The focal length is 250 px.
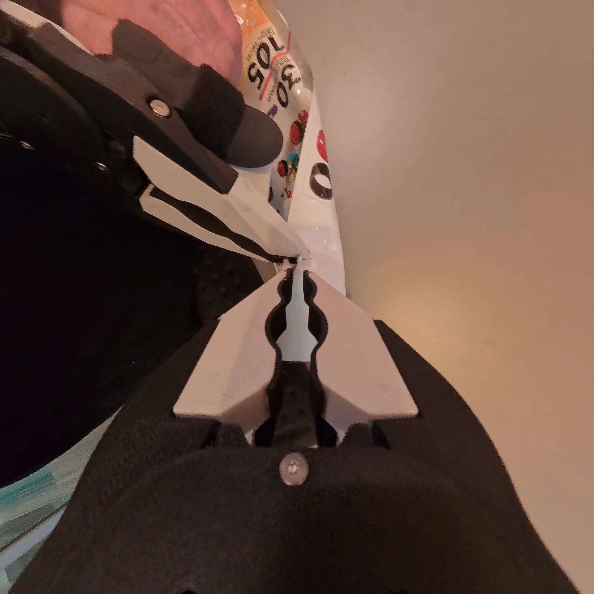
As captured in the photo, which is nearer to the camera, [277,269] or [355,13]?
[277,269]

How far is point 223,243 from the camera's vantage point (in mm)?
156

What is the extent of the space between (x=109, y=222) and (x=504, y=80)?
1.367 ft

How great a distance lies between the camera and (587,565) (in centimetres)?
24.2

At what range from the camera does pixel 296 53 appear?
161mm

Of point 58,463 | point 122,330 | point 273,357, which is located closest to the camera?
point 273,357

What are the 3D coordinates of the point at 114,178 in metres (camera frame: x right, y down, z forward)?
(-0.094, -0.061, 0.128)

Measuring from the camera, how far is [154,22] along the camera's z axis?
0.105m

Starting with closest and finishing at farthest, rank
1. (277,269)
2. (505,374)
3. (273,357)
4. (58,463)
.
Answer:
(273,357) → (277,269) → (505,374) → (58,463)

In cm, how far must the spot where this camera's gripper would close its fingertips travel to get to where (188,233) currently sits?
7.5

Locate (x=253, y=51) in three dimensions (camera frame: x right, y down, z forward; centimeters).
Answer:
(-2.8, -16.0, 16.3)

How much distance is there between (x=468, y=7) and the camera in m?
0.263

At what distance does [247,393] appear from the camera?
0.222 ft

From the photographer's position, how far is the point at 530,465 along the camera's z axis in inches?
9.99

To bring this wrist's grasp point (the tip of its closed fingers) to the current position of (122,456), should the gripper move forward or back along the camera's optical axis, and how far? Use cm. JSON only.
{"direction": "back", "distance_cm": 9.8}

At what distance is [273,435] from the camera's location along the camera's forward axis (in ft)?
1.005

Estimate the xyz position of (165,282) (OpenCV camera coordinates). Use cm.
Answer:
(-15.1, -1.6, 28.7)

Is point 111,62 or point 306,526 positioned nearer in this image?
point 306,526

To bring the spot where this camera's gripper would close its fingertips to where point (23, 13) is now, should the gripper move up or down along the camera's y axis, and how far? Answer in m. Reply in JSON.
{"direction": "up", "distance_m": 0.083}

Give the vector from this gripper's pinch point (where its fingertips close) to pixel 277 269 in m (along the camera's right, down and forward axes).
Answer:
(-0.018, -0.009, 0.064)

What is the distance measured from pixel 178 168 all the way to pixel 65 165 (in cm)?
7.3

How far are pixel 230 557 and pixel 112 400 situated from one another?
293 mm

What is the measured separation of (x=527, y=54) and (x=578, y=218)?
17.3 cm

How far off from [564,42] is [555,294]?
0.805 ft

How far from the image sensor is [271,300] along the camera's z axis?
105 millimetres

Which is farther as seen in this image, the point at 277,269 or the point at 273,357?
the point at 277,269

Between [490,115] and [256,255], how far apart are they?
0.297 metres
